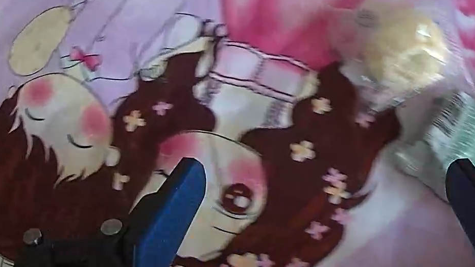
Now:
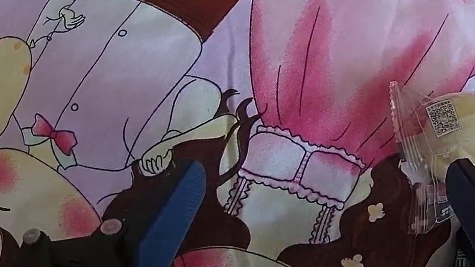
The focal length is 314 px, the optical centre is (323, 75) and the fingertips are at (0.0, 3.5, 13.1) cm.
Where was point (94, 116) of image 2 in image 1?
[114, 44]
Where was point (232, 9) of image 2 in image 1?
out of view
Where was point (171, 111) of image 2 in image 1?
[166, 36]
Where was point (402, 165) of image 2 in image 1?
[343, 70]
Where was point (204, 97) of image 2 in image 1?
[188, 26]
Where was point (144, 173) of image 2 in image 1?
[144, 79]
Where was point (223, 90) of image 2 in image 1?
[203, 20]
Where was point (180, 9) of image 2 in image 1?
out of view
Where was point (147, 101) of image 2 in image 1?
[149, 31]
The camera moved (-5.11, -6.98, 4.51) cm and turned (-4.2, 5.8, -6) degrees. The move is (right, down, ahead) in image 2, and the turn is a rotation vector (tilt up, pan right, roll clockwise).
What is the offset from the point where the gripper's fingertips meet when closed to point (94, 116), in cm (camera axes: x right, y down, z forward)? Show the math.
Same point in image 1: (114, 44)
Lens distortion: too large to triangulate
Estimated depth ≈ 11.9 cm
Right of the camera ≈ -10.8 cm
Down from the camera ≈ 1.9 cm
From the fingertips = (right, down, depth) - fingertips = (-10.8, 1.9, 11.9) - (0.0, 3.5, 13.1) = (-10.8, -1.6, -1.2) cm
Is that point where the fingertips would close? no
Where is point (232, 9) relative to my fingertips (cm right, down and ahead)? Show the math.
Same point in image 1: out of view, so can't triangulate
Estimated depth ≈ 16.2 cm
Right of the camera ≈ -4.9 cm
Down from the camera ≈ -3.6 cm
From the fingertips = (right, down, depth) - fingertips = (-4.9, -3.6, 16.2) - (0.0, 3.5, 13.1) = (-4.9, -7.1, 3.1) cm
Is that point where the fingertips would close? no
